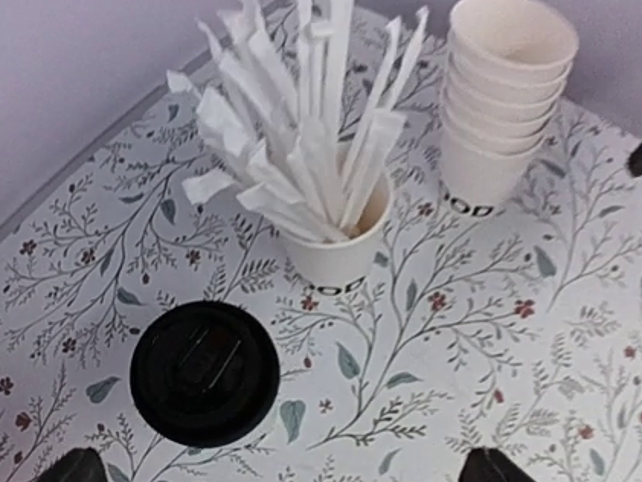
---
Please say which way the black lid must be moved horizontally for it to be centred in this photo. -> Right.
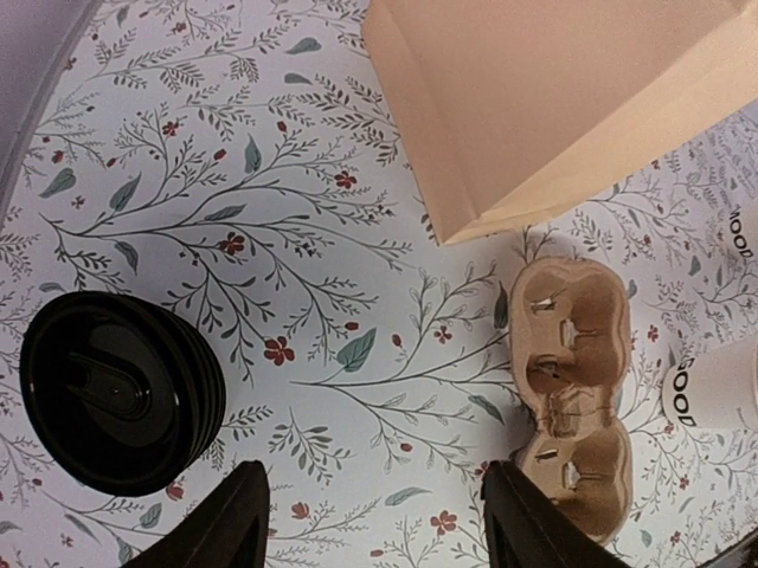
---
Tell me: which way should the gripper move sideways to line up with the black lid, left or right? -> Left.
